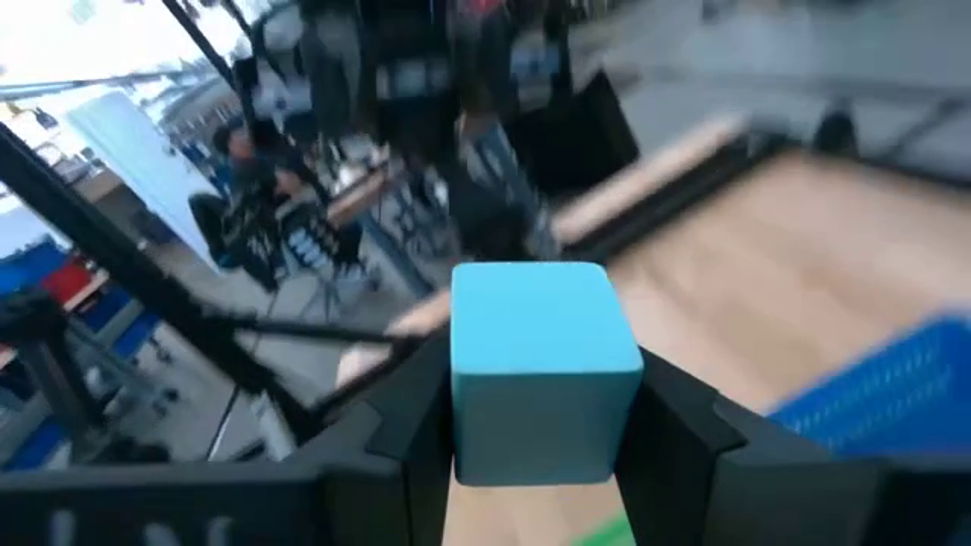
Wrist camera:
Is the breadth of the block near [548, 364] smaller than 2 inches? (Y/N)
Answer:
Y
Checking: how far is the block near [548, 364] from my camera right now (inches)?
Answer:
Somewhere near 3.0 inches.
